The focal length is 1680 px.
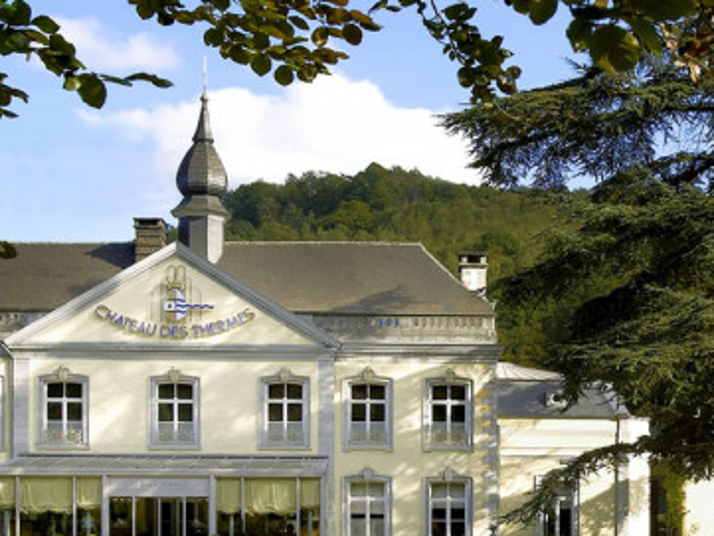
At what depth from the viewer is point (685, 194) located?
26845 mm

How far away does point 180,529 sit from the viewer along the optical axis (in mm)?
34950

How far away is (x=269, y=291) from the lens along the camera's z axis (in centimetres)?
3666

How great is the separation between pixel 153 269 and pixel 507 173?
900 cm

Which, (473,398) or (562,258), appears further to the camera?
(473,398)

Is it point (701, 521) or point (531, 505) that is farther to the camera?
point (701, 521)

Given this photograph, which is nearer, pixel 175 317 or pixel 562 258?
pixel 562 258

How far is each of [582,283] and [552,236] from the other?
51.7 inches

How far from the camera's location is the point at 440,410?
3539 centimetres

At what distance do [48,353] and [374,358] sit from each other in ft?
21.7

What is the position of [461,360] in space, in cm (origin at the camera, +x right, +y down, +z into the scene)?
(222, 195, 3530)

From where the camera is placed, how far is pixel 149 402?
35372 mm

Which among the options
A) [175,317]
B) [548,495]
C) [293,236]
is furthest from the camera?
[293,236]

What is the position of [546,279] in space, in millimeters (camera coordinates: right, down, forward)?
(3237, 203, 28463)

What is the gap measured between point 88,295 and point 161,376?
222 centimetres

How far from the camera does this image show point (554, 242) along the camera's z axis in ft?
91.8

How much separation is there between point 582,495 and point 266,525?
6.74 metres

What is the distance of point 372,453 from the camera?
35227mm

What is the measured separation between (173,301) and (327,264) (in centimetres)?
380

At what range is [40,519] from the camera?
35.0 metres

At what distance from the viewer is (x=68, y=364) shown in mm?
35300

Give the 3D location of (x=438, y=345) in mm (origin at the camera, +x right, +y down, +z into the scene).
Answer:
(1717, 1613, 35255)

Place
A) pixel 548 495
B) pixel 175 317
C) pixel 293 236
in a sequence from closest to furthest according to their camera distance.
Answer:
pixel 548 495
pixel 175 317
pixel 293 236
